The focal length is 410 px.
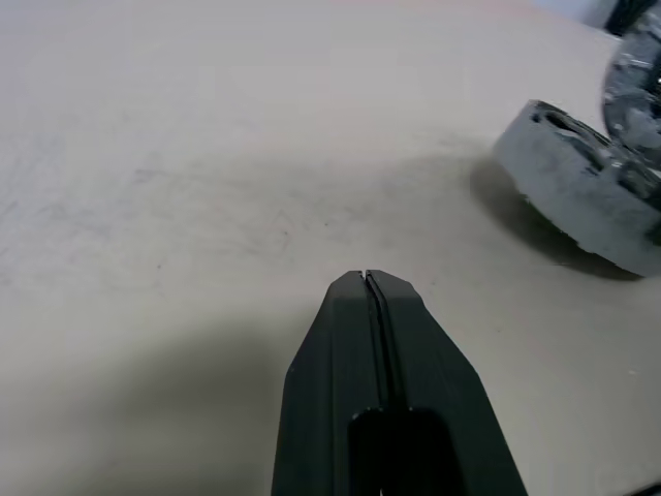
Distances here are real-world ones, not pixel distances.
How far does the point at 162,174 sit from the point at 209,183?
0.02 meters

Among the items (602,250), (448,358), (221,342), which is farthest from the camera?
(602,250)

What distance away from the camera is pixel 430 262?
15.9 cm

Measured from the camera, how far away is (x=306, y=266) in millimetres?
151

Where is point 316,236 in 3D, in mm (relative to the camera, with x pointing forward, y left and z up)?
(165, 6, 6)

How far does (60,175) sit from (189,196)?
0.06 metres

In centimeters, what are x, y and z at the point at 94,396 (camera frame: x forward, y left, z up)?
(10.3, 6.1, -3.8)

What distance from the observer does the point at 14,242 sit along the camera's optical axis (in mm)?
139

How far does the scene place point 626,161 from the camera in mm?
148

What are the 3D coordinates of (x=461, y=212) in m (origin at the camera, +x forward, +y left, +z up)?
(0.187, -0.061, 0.018)

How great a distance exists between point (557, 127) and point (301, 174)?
114 millimetres

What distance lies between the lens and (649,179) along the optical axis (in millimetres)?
143

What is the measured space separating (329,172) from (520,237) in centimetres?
9.4

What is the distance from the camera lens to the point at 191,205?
0.17 m

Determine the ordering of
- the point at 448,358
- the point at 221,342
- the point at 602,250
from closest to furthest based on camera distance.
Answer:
the point at 448,358
the point at 221,342
the point at 602,250

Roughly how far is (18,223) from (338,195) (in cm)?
12.7

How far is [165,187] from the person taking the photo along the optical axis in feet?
0.57

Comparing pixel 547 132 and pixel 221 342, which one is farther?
pixel 547 132

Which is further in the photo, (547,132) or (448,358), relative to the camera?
(547,132)

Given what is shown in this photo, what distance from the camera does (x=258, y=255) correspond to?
152mm

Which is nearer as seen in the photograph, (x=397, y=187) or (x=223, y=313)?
(x=223, y=313)

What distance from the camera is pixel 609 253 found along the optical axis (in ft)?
0.52

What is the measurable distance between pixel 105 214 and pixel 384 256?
0.11 m
